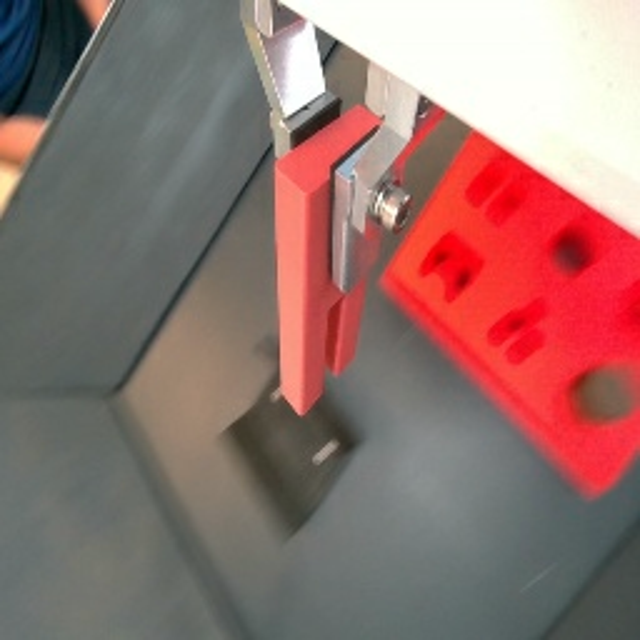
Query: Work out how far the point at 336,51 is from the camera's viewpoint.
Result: Approx. 20in
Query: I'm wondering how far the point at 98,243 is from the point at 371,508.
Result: Approx. 16in
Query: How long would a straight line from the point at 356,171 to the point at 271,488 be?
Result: Approx. 14in
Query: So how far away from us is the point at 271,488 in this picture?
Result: Approx. 17in
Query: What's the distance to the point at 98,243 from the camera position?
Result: Approx. 20in
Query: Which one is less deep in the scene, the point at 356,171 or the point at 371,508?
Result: The point at 356,171
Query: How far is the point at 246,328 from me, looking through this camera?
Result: Approx. 20in
